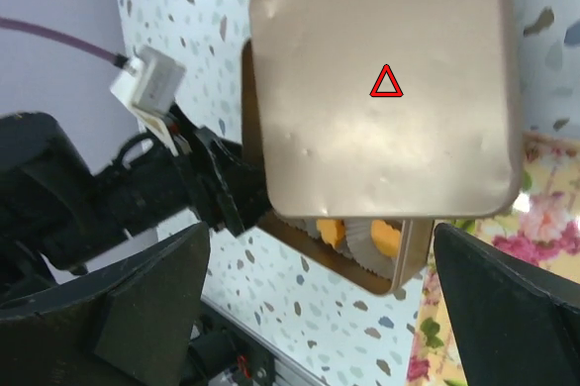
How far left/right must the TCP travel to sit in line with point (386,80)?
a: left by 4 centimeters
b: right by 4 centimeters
b

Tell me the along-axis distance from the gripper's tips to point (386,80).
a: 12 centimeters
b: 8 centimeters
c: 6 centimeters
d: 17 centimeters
a

